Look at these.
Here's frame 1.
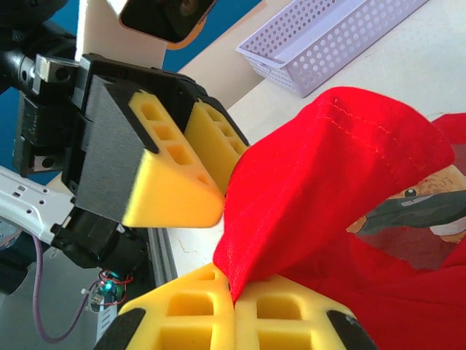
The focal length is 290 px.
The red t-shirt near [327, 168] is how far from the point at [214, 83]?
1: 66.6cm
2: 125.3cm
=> 1
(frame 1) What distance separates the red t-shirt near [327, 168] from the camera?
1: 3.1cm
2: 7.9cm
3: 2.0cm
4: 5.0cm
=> 2
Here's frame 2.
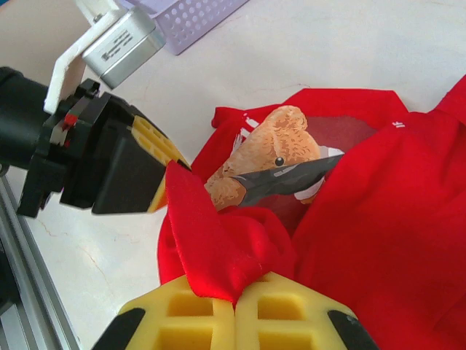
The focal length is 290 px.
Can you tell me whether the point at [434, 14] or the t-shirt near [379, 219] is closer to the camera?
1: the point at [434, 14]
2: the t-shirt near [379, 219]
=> 2
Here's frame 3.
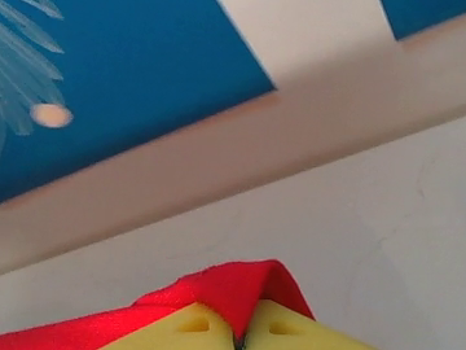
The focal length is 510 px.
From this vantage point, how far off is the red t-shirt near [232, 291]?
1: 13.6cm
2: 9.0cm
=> 2
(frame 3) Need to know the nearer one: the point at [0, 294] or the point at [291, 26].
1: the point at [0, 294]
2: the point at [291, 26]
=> 2
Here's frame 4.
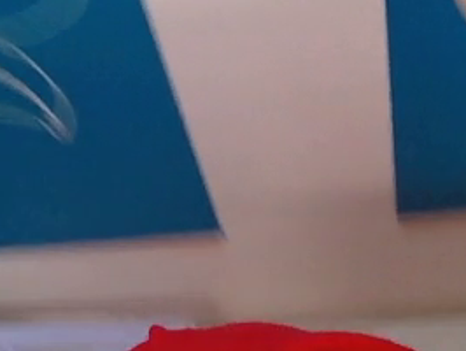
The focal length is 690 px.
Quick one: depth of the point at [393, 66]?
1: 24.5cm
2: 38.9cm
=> 2
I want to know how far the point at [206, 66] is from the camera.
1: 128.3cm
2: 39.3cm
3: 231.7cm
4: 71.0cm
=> 2
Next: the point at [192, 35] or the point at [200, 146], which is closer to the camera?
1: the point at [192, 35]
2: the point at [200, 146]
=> 1
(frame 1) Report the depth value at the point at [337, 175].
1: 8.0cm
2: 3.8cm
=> 1
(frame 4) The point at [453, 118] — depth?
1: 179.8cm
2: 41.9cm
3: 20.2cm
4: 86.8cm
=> 2
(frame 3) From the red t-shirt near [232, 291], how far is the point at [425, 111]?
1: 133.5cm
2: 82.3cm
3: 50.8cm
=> 3
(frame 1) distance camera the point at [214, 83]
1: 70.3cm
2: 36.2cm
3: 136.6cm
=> 1
